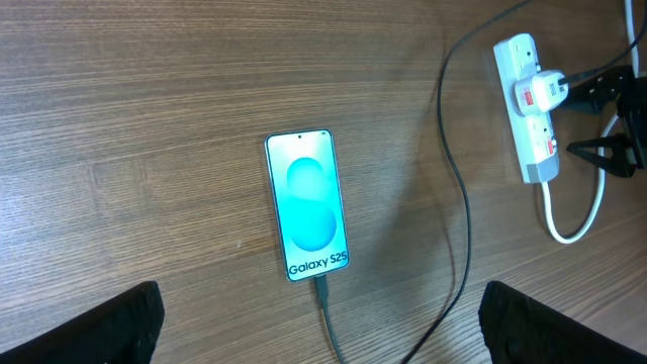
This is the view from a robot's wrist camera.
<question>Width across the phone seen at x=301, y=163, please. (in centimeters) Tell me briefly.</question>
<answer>About 6.8 centimetres, judging by the image.</answer>
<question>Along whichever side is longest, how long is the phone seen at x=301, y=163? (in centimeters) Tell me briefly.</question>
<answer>Approximately 14.3 centimetres.</answer>
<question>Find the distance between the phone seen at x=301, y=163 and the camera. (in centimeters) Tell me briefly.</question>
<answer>About 32.6 centimetres.</answer>
